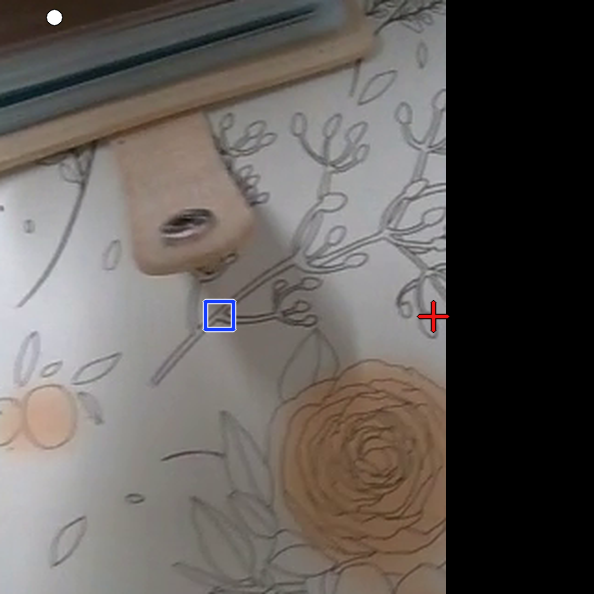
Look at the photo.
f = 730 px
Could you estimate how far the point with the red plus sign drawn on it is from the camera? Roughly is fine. 15 cm
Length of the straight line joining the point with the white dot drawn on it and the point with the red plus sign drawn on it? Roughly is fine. 10 cm
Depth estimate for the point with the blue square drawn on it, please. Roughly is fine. 15 cm
